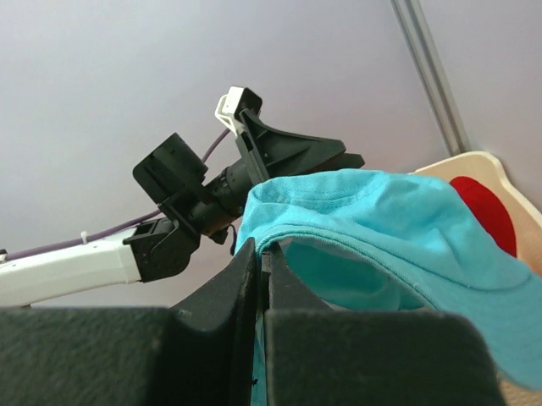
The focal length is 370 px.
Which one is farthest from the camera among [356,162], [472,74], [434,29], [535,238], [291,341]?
[434,29]

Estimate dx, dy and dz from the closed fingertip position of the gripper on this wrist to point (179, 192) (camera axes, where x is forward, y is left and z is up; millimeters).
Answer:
(271, 102, 31)

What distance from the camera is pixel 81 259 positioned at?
1.384 feet

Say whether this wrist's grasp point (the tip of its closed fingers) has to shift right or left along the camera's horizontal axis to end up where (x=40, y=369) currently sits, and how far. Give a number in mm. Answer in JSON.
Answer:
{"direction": "left", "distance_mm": 17}

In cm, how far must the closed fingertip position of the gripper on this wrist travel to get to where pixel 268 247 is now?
2.0

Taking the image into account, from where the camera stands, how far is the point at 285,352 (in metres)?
0.032

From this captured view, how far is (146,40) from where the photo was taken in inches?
24.22

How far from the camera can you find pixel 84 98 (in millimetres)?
651

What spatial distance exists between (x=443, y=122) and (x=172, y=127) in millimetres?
490

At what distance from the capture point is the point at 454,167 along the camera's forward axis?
628 mm

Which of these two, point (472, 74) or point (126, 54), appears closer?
point (472, 74)

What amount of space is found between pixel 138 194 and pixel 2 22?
36.1cm

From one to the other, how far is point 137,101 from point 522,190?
650mm

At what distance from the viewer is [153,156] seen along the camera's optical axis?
0.411 metres

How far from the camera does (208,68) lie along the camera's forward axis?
63.0 centimetres

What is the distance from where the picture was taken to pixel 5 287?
1.377 feet

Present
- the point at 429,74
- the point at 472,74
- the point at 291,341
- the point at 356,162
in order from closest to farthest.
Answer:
the point at 291,341, the point at 356,162, the point at 472,74, the point at 429,74

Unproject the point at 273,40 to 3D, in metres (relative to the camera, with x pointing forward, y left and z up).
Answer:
(0.612, -0.004, 0.276)

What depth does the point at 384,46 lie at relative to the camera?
0.613 meters

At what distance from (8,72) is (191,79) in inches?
12.74

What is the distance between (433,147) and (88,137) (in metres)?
0.641

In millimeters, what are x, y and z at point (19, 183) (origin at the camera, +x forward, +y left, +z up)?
(709, 487, 39)

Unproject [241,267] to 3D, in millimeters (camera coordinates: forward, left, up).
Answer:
(108, 9, -19)

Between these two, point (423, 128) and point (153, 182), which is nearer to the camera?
point (153, 182)

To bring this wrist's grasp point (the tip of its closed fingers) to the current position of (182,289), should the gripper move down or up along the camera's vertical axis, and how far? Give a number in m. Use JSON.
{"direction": "down", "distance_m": 0.166}

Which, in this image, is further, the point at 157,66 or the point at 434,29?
the point at 157,66

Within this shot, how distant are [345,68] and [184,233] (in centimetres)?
40.8
